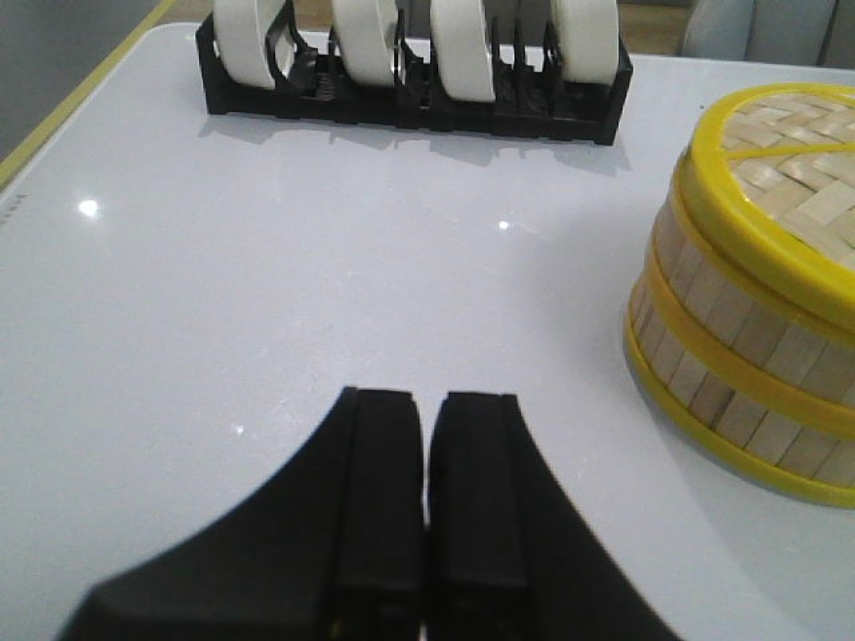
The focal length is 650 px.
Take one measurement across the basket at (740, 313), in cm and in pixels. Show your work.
True span ≈ 22.5 cm
Edge pixels: (740, 92), (740, 470)
Apparent span = 470 - 92 = 378 px
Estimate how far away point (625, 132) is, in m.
0.68
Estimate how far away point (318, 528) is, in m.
0.08
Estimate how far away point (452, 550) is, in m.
0.08
